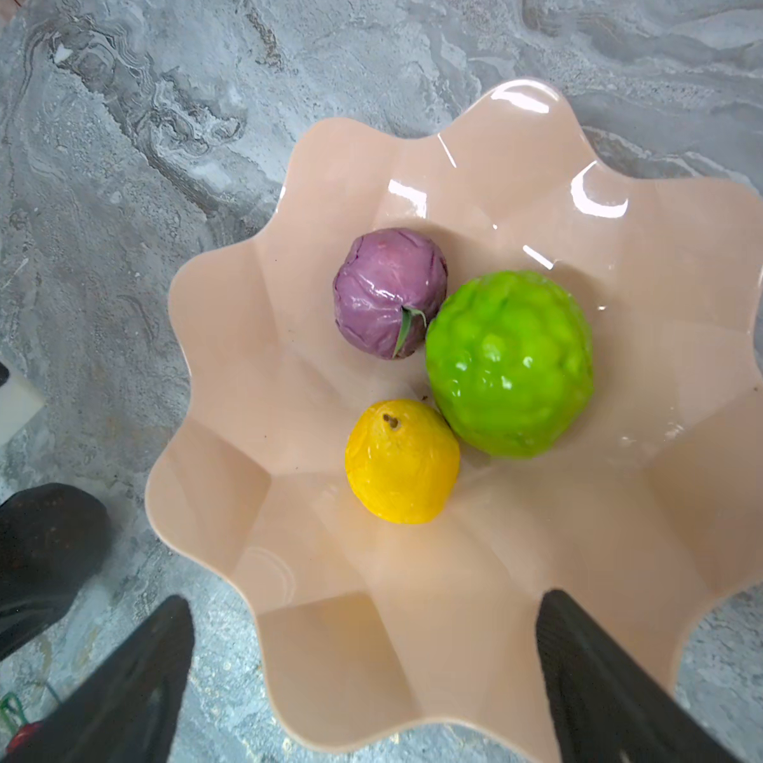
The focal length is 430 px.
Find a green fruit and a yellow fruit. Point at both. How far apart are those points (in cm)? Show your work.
Green fruit: at (510, 337), depth: about 15.1 cm
Yellow fruit: at (400, 456), depth: about 16.6 cm
Difference across the image: about 5.7 cm
Depth difference = 16.6 - 15.1 = 1.5 cm
Distance = sqrt(difference across the image^2 + depth difference^2) = sqrt(5.7^2 + 1.5^2) = 5.9 cm
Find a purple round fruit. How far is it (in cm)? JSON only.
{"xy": [391, 279], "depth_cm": 18.2}
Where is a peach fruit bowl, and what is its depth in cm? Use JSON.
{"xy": [684, 496], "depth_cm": 15.6}
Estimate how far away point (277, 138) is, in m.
0.30
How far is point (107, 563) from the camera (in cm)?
25.0
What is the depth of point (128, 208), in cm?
31.7
